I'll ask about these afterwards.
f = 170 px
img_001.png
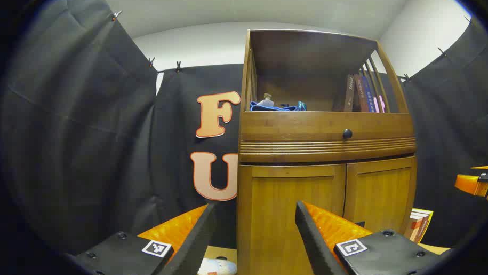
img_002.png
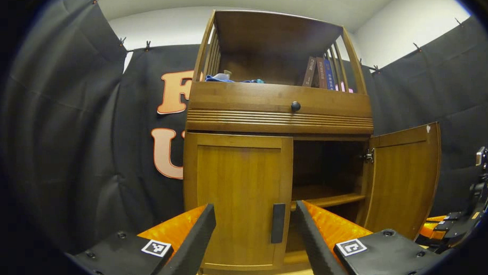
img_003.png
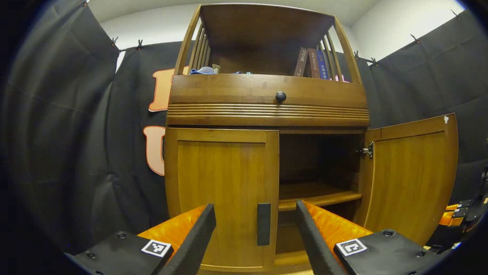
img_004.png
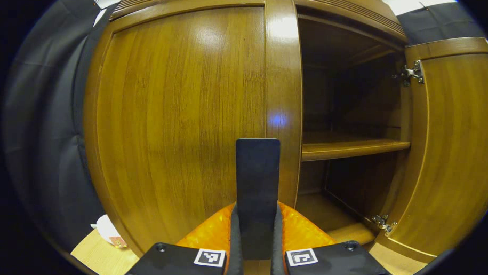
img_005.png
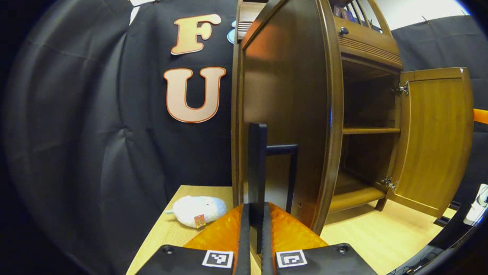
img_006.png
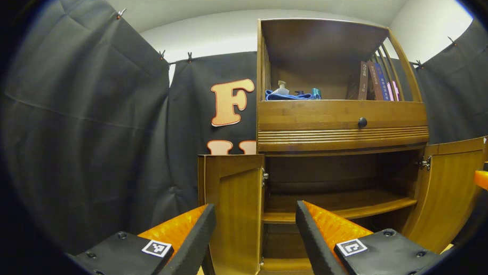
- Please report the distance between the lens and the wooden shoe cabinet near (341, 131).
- 37.7 centimetres
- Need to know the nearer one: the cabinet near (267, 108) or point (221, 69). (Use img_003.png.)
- the cabinet near (267, 108)
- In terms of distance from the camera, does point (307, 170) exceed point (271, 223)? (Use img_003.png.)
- yep
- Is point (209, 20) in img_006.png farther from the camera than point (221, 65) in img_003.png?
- yep
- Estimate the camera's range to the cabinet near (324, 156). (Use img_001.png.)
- 38.1 centimetres
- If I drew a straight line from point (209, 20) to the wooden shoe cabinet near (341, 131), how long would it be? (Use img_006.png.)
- 215.1 centimetres
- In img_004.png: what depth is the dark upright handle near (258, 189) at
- 11.9 centimetres
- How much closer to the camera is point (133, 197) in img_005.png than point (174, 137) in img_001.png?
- 25.2 centimetres
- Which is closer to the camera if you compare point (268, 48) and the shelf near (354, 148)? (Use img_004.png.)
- point (268, 48)
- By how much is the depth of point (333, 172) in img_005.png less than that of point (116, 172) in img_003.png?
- 64.9 centimetres
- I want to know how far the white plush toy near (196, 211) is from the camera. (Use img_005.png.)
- 47.4 centimetres
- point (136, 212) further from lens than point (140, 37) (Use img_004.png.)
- yep
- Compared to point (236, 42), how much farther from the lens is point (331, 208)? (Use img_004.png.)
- 32.2 centimetres
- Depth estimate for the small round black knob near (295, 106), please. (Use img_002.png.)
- 40.2 centimetres
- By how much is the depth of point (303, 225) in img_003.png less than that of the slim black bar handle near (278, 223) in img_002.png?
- 27.1 centimetres
